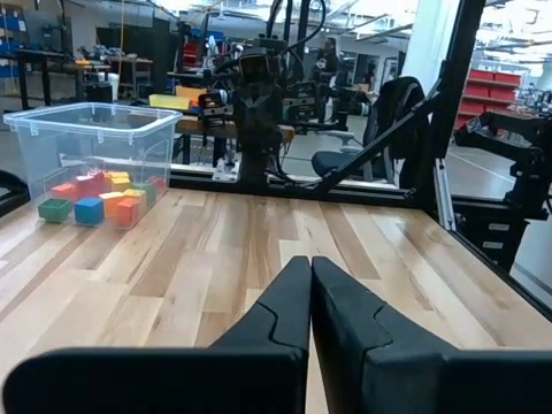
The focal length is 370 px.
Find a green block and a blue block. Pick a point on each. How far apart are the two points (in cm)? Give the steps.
Green block: pixel (54, 208), depth ~ 53.0 cm
Blue block: pixel (87, 207), depth ~ 52.9 cm
Offset across the image ~ 4.9 cm
Depth offset = 53.0 - 52.9 = 0.1 cm
Straight-line distance = sqrt(offset across the image**2 + depth offset**2) = sqrt(4.9**2 + 0.1**2) = 4.9 cm
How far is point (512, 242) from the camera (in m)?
0.803
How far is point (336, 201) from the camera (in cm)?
77.3
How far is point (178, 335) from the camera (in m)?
0.350
